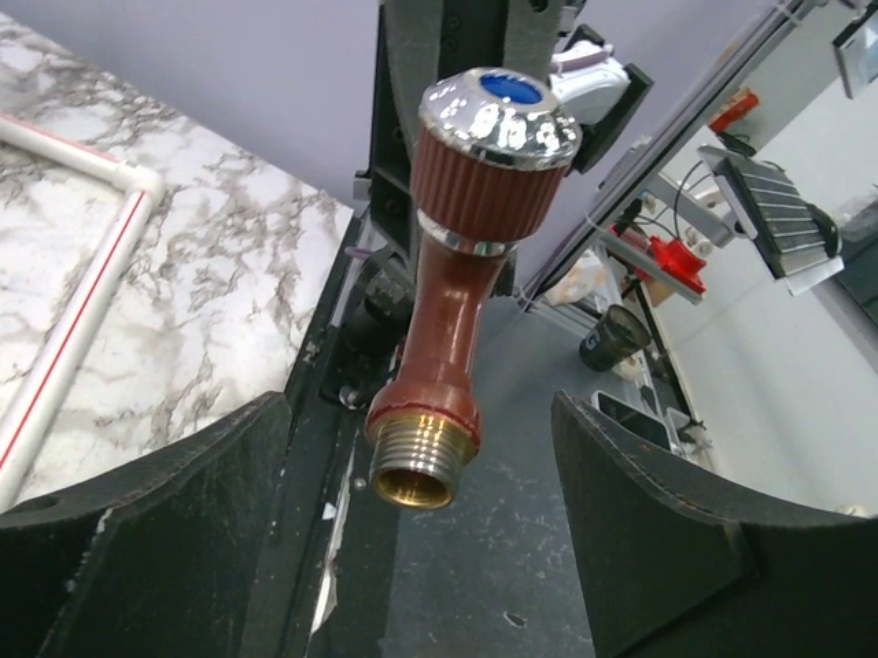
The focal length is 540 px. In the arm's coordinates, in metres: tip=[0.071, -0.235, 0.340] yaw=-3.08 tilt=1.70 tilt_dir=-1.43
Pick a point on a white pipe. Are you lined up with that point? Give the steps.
White pipe: at (41, 394)
Going straight down, the gripper lands at: (419, 403)
Error right in the picture ≈ -0.155 m
Error up in the picture ≈ 0.166 m
Picture right, in the arm's axes = (cos(yaw), sin(yaw)) = (cos(-3.08), sin(-3.08)) = (-0.998, -0.062)
Picture up, in the arm's axes = (-sin(yaw), cos(yaw)) = (0.062, -0.998)
Move = error right * picture right + error up * picture up = -0.155 * (-0.998, -0.062) + 0.166 * (0.062, -0.998) = (0.165, -0.156) m
Target = tip + move = (0.071, -0.235) + (0.165, -0.156) = (0.236, -0.391) m
Distance to move = sqrt(0.165^2 + (-0.156)^2) = 0.227 m
Lined up (within 0.02 m)? 0.227 >= 0.02, so no
